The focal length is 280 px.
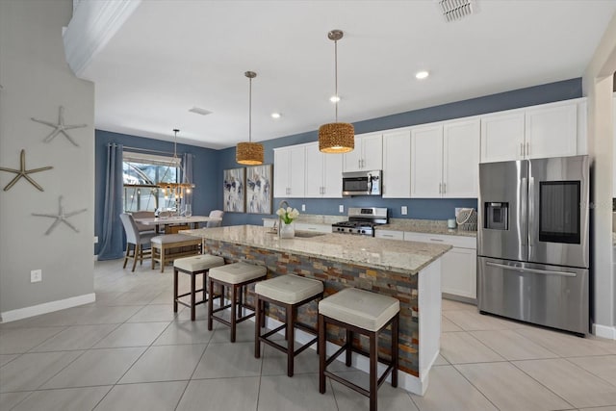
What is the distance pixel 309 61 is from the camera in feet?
8.96

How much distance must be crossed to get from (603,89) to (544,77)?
0.60 meters

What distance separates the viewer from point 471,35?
2289 mm

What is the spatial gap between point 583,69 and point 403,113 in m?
1.97

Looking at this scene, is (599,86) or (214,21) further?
(599,86)

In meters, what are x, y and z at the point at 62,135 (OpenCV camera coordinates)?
(-2.71, -0.78, 3.13)

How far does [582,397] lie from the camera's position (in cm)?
183

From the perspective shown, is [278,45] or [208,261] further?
[208,261]

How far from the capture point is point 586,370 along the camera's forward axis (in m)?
2.12

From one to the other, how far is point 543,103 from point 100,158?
23.6ft

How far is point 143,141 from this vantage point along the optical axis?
6188 mm

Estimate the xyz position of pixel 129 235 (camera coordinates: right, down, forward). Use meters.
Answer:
(-3.16, 0.53, 5.02)

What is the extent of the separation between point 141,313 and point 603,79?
5103 millimetres

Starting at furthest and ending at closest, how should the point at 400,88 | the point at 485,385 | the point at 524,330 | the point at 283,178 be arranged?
the point at 283,178
the point at 400,88
the point at 524,330
the point at 485,385

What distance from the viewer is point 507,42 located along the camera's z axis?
2398 millimetres

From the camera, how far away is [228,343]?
2.47 meters

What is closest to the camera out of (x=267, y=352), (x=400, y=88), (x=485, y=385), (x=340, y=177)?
(x=485, y=385)

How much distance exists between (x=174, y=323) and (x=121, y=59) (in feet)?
8.65

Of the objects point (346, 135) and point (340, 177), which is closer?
point (346, 135)

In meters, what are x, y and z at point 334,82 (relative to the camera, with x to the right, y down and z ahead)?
(0.30, -1.40, 3.22)

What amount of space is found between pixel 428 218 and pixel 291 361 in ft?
9.77

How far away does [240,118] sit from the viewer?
15.2ft

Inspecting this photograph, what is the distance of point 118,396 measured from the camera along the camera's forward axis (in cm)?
180
